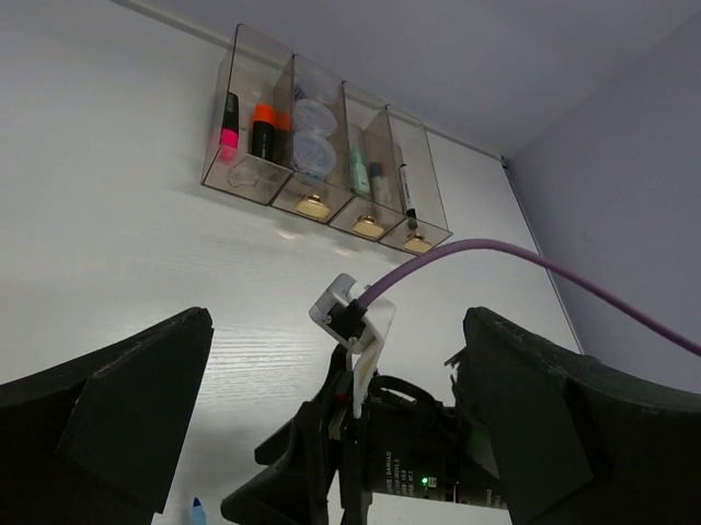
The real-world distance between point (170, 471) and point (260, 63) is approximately 58.3 cm.
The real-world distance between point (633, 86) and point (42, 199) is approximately 93.3 cm.
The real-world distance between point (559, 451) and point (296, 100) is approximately 55.0 cm.
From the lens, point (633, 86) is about 78.5 cm away.
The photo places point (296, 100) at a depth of 55.6 cm.
